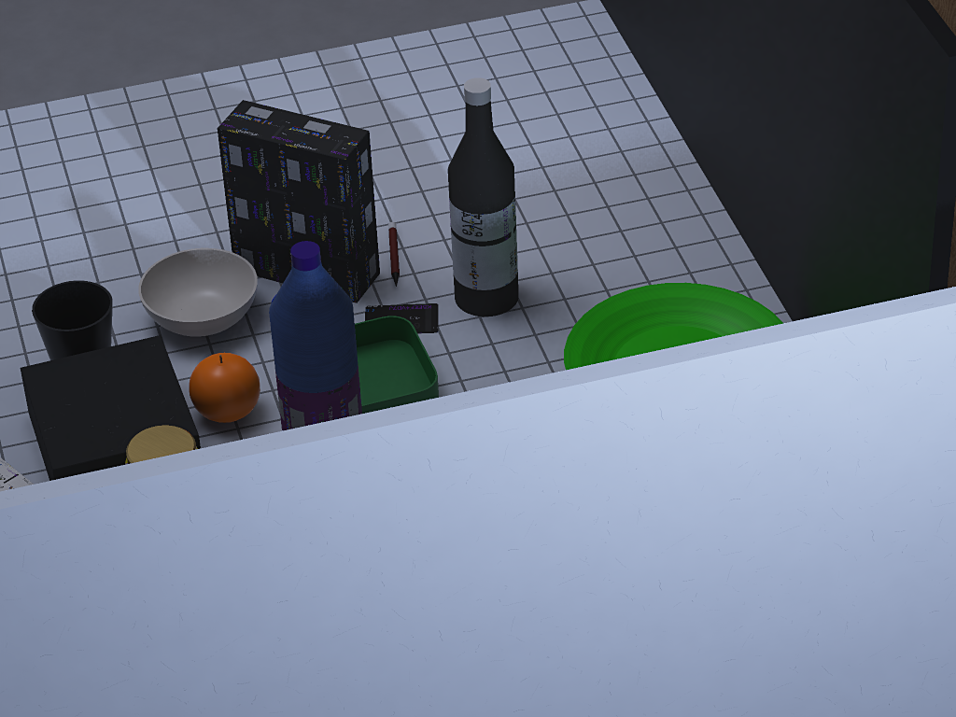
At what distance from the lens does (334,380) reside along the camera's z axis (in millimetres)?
2886

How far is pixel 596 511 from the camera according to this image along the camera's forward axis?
229.6 cm

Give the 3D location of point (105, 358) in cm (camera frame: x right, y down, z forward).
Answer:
(-41.7, 0.1, 307.9)

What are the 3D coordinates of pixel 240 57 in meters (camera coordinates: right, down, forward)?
(-0.449, -0.568, 5.191)

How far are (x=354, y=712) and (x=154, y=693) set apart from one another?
0.184m

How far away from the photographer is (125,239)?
3362mm

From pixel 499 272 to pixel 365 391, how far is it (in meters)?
0.214

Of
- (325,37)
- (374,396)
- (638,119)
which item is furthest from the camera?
(325,37)

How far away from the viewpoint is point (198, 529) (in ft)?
7.166

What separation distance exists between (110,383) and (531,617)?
850mm

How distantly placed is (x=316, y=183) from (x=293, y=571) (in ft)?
3.247

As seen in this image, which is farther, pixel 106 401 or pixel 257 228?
pixel 257 228

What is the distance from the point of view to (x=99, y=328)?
122.11 inches

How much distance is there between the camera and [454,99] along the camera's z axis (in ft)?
11.698

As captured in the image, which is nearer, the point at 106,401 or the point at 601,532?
the point at 601,532

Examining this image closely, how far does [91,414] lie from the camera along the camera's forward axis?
3007 mm

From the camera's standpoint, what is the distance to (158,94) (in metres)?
3.599
